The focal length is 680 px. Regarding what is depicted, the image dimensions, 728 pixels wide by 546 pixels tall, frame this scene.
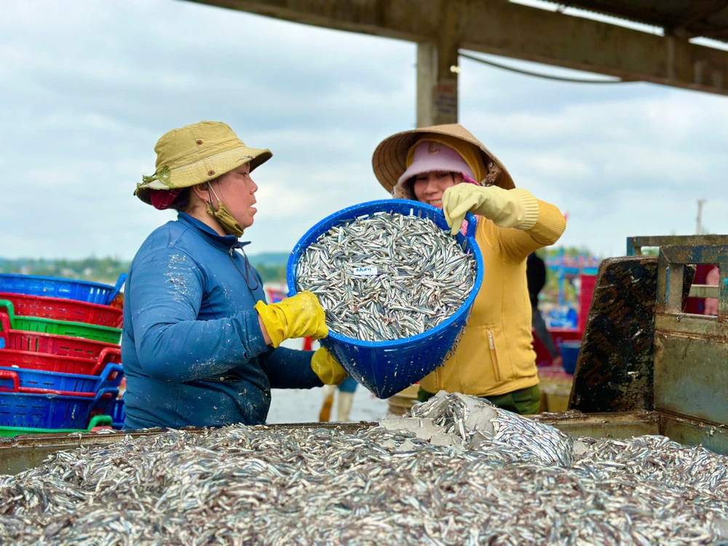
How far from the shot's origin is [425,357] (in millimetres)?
2389

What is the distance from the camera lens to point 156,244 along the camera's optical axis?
2.55 m

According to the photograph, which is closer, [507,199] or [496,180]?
[507,199]

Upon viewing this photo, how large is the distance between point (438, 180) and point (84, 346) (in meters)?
1.91

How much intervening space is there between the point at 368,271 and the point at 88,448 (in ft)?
3.84

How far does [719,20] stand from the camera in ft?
24.7

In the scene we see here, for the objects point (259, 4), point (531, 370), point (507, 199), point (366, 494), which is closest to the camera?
point (366, 494)

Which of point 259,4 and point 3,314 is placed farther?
point 259,4

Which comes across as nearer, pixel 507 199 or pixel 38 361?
pixel 507 199

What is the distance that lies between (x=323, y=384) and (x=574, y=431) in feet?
3.67

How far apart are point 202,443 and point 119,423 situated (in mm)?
1706

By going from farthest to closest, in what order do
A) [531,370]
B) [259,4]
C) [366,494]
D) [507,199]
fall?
1. [259,4]
2. [531,370]
3. [507,199]
4. [366,494]

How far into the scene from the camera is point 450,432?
2.20 meters

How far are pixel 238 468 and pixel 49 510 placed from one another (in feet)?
1.68

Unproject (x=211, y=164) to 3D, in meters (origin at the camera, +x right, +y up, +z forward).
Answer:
(-0.61, 0.43, 2.70)

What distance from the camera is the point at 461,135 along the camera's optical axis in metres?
3.01

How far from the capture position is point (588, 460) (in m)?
2.22

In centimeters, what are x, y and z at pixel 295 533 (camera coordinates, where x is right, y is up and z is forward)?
(-16, -60, 156)

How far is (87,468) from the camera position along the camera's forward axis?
2010 mm

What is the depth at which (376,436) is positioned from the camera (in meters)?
2.15

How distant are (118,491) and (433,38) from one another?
5.55m

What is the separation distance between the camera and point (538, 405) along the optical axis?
325 centimetres

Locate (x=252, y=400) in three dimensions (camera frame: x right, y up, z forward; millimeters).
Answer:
(-451, -516, 2736)
